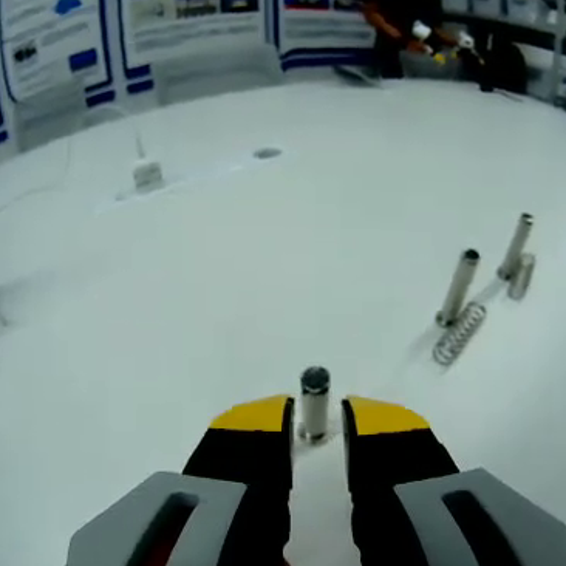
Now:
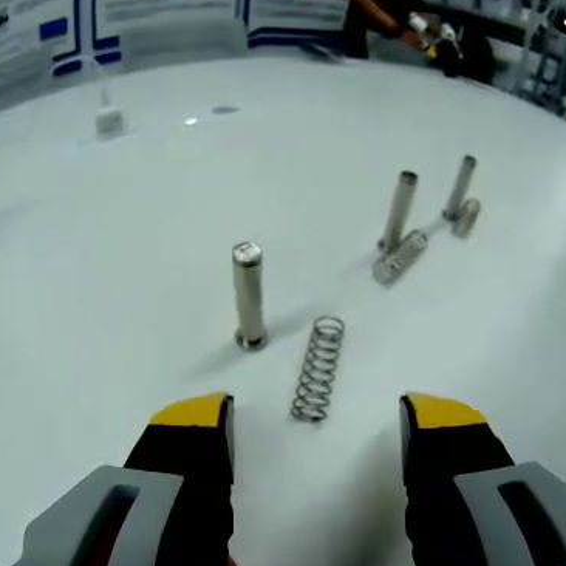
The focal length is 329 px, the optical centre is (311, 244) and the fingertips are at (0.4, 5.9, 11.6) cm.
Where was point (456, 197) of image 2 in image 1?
[512, 256]
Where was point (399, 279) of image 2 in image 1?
[460, 355]
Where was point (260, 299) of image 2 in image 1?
[326, 414]
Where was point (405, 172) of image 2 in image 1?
[468, 251]
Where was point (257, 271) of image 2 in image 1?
[325, 394]
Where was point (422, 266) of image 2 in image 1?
[481, 336]
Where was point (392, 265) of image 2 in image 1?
[452, 344]
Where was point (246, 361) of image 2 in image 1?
[310, 454]
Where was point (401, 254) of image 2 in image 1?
[460, 329]
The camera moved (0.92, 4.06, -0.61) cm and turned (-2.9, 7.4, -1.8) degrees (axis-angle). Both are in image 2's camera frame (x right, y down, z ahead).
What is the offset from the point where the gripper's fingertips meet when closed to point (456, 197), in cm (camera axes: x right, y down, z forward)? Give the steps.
In image 1: (512, 256)
Lens distortion: too large to triangulate
Estimated depth ≈ 25.2 cm
Right of the camera ≈ 12.1 cm
Down from the camera ≈ -3.9 cm
Offset = (right, down, depth) - fingertips = (12.1, -3.9, 25.2) - (0.4, 5.9, 11.6) = (11.7, -9.8, 13.6) cm
Between the fingers? no
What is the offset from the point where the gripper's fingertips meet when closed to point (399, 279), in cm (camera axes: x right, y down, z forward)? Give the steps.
In image 1: (460, 355)
Lens distortion: too large to triangulate
Estimated depth ≈ 20.3 cm
Right of the camera ≈ 5.6 cm
Down from the camera ≈ 2.2 cm
Offset = (right, down, depth) - fingertips = (5.6, 2.2, 20.3) - (0.4, 5.9, 11.6) = (5.2, -3.7, 8.7) cm
Between the fingers? no
